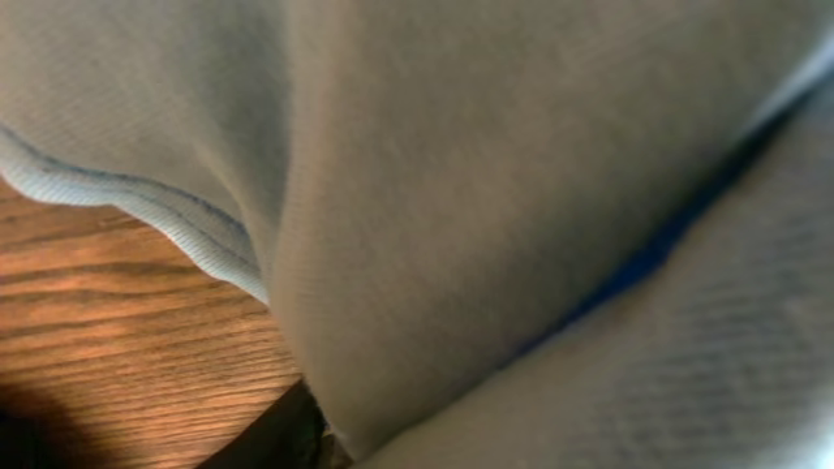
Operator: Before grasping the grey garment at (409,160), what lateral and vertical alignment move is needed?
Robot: Go 0.001 m to the left and 0.051 m up.
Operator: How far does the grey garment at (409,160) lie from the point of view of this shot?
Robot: 0.074 m from the camera.
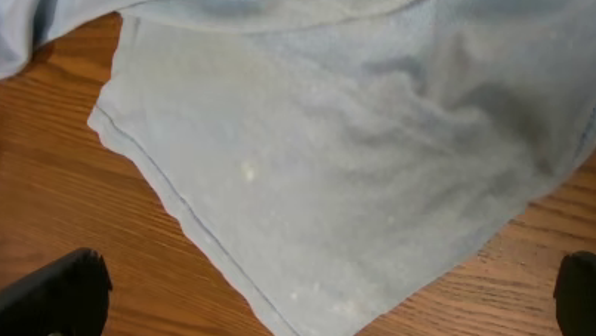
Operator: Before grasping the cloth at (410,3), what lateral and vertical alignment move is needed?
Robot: Go 0.032 m to the right and 0.025 m up.
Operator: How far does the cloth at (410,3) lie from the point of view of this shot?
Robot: 0.197 m from the camera.
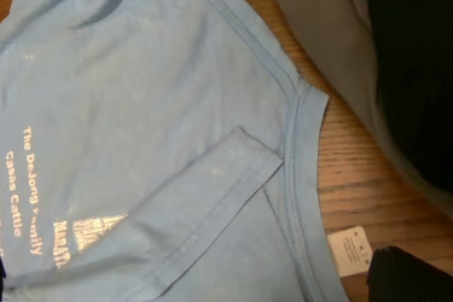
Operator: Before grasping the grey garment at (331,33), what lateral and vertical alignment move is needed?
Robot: Go 0.088 m to the right and 0.022 m up.
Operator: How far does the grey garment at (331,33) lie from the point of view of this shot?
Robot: 0.236 m from the camera.
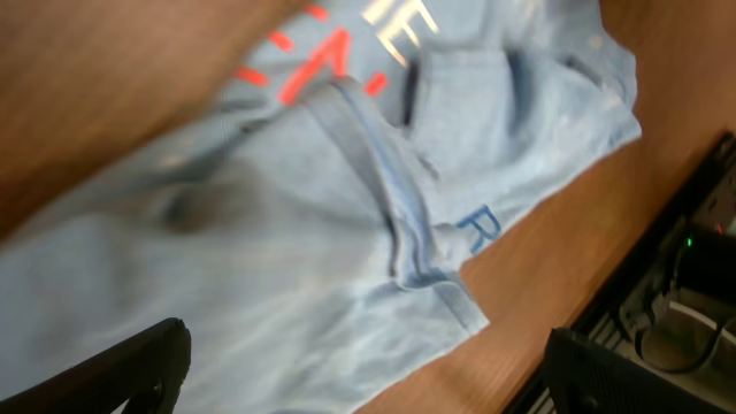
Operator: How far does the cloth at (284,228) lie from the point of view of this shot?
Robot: 0.194 m from the camera.
